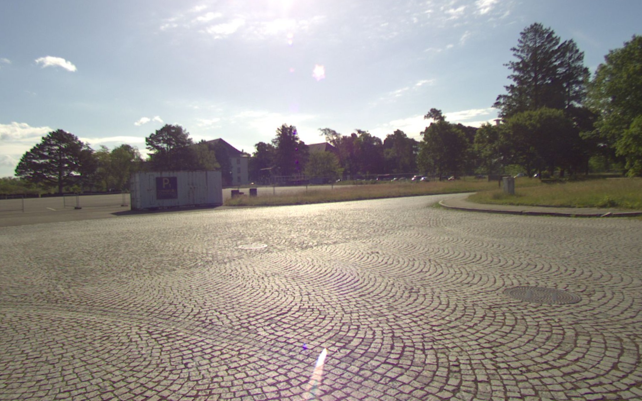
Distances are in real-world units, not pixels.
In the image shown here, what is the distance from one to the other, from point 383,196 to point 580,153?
43.0 meters

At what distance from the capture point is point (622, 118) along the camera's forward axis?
51683 mm

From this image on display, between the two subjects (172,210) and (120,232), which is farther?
(172,210)

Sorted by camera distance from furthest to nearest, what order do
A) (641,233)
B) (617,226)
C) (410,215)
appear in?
(410,215)
(617,226)
(641,233)

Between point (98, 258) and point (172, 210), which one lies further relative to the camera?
point (172, 210)

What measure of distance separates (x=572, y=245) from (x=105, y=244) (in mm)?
11770

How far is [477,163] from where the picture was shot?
77.5 metres

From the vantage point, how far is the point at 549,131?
66.4 metres

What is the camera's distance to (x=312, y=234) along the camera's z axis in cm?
1254

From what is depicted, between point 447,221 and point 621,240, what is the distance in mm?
6213

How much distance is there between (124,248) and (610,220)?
1405 cm

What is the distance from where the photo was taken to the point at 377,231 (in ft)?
42.6

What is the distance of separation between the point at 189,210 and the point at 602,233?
992 inches

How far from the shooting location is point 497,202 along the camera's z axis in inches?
843

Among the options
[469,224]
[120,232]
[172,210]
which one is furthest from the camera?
[172,210]

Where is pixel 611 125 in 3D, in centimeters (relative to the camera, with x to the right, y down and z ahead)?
(3726, -944, 5805)

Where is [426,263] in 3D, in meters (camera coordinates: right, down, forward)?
(1.88, 1.08, 7.89)

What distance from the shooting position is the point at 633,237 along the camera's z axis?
9970 mm

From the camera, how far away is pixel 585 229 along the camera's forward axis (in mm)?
11720

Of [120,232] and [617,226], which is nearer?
[617,226]

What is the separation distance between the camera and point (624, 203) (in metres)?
15.9

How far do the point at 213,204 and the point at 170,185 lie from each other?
3576mm

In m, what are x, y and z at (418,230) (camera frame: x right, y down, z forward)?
(2.90, 0.86, 13.22)
